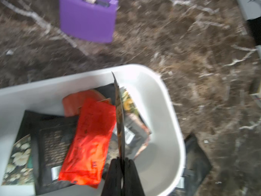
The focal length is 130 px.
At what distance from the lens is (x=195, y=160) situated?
265mm

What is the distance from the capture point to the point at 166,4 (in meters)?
0.320

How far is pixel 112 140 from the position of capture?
0.645ft

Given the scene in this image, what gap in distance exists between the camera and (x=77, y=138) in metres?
0.173

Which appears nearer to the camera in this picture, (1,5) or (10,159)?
(10,159)

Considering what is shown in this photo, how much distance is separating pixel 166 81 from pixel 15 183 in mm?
285

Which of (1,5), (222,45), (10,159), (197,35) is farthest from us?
(222,45)

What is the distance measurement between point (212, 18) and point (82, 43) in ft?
1.239

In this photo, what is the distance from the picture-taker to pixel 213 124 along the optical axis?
0.300 metres

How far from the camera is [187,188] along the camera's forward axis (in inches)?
9.69

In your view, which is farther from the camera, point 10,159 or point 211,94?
point 211,94

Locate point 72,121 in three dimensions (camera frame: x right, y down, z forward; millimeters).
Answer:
(-86, 33, 189)

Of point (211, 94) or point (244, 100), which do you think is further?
point (244, 100)

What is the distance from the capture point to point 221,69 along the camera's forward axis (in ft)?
1.128

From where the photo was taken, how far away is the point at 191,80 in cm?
30.2

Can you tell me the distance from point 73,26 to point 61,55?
4.9cm

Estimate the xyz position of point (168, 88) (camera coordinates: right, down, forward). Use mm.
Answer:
(81, -19, 275)

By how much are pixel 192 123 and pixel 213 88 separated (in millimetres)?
109

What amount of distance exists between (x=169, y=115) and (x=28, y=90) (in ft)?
0.593

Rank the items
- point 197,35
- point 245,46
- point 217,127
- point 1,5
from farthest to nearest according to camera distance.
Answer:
point 245,46 > point 197,35 > point 217,127 > point 1,5

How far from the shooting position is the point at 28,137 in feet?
0.564

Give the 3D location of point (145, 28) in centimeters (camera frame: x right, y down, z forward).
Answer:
(3.4, -14.6, 28.4)

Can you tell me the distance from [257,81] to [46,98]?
1.709 feet
